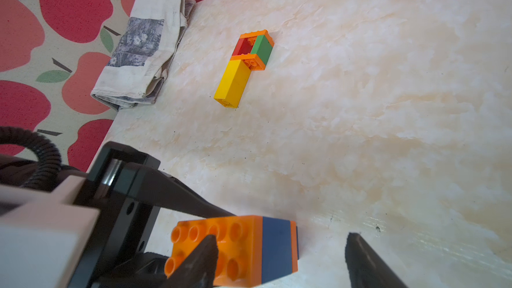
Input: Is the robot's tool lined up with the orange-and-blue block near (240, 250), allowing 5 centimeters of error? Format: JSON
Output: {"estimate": true}
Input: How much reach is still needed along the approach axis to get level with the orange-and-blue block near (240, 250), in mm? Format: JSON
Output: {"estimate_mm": 14}
